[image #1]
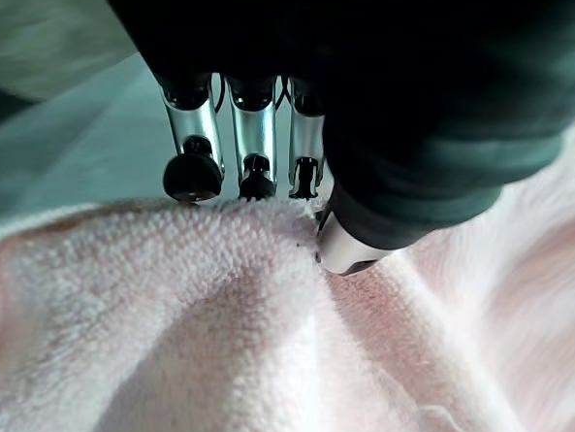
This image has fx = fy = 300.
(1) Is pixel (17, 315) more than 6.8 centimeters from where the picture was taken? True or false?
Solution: True.
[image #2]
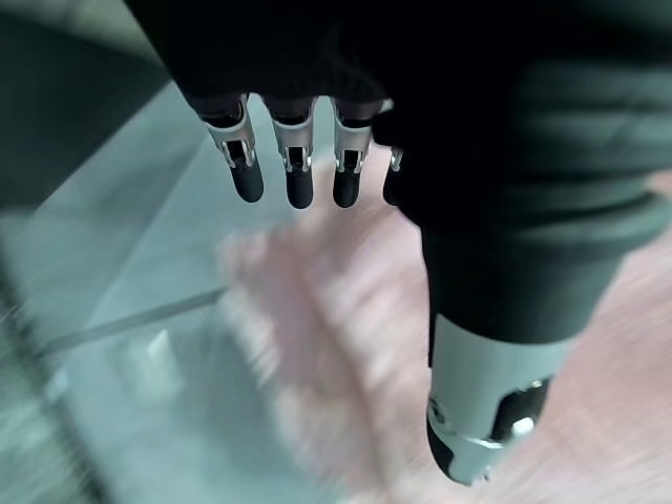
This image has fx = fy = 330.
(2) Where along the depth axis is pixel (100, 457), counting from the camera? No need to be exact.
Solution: 55 centimeters.
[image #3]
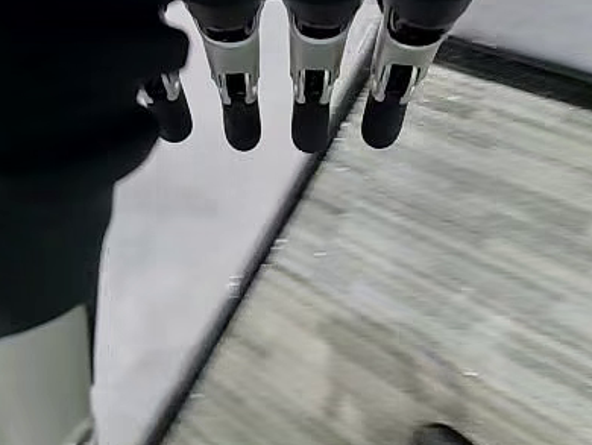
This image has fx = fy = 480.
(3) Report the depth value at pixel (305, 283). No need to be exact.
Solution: 66 centimeters.
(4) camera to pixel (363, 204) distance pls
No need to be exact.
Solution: 68 centimeters.
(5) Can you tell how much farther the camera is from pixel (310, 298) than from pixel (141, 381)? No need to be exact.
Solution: 11 centimeters.
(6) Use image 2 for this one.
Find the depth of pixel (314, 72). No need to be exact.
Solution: 7 centimeters.
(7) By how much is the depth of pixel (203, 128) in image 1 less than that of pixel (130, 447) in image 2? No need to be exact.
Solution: 37 centimeters.
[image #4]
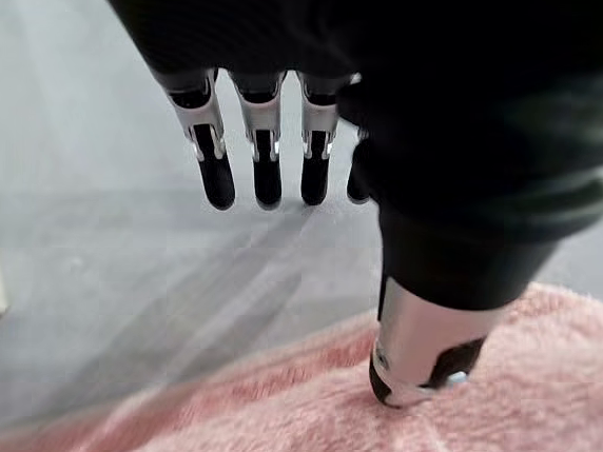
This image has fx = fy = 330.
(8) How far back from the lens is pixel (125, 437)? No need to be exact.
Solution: 13 centimeters.
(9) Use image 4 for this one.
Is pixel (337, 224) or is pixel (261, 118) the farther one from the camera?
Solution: Pixel (337, 224).
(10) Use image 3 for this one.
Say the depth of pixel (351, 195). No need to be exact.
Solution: 68 centimeters.
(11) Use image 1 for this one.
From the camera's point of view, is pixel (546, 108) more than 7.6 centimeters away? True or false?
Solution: False.
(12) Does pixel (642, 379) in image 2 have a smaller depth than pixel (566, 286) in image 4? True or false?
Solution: False.
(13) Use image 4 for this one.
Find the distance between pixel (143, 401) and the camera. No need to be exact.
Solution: 14 centimeters.
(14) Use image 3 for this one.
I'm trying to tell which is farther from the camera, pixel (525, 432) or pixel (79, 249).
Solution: Pixel (525, 432).
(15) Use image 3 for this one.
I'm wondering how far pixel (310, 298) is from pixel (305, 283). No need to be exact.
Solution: 2 centimeters.
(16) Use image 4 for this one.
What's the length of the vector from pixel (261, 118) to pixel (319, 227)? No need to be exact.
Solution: 6 centimeters.
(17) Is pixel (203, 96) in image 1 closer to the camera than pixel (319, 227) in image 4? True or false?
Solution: True.
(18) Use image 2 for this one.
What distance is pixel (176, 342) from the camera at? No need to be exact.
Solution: 40 centimeters.
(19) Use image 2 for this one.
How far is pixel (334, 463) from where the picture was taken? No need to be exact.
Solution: 33 centimeters.
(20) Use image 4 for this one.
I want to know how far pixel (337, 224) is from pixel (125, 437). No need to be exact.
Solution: 13 centimeters.
